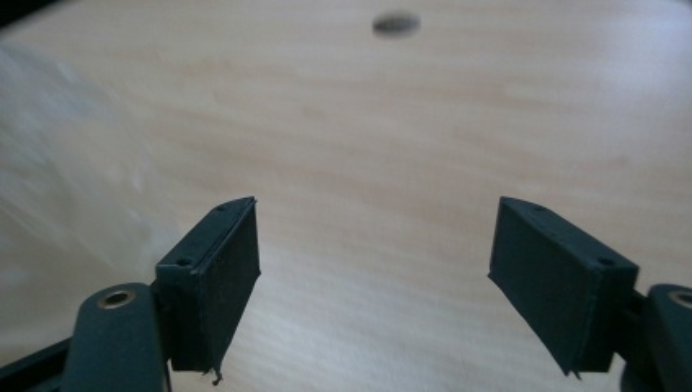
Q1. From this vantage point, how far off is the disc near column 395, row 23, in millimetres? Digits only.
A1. 353

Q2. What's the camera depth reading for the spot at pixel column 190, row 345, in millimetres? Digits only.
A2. 68

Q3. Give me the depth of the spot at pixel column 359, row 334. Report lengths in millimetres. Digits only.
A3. 159

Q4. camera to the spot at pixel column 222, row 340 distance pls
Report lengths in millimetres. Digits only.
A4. 74

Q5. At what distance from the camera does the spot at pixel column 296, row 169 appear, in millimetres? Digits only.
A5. 232

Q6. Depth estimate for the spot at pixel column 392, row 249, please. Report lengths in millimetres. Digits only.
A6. 184

